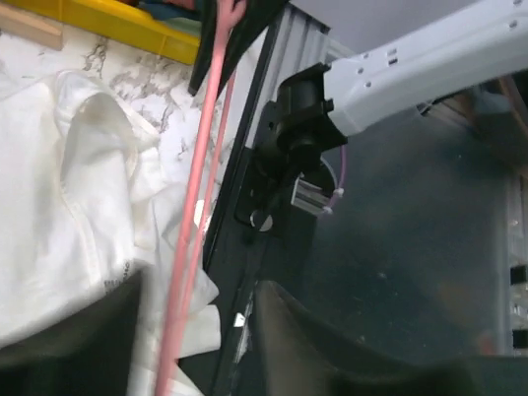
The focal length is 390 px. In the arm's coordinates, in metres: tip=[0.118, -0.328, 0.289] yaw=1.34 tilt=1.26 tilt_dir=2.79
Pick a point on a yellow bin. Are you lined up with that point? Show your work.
Yellow bin: pixel (111, 19)
Going straight down, the gripper lands at: (113, 348)
Gap right in the image ≈ -0.044 m
Gap up in the image ≈ 0.374 m
Image right, in the arm's axes = (cos(yaw), sin(yaw)) = (cos(1.34), sin(1.34)) = (0.229, 0.973)
Image up, in the arm's axes = (-sin(yaw), cos(yaw)) = (-0.973, 0.229)
Move = gap right * image right + gap up * image up = -0.044 * (0.229, 0.973) + 0.374 * (-0.973, 0.229) = (-0.374, 0.043) m
Goal = tip + move = (0.118, -0.328) + (-0.374, 0.043) = (-0.256, -0.285) m
Distance to move = sqrt((-0.374)^2 + 0.043^2) = 0.376 m
Lined up (within 0.02 m)? 0.376 >= 0.02, so no
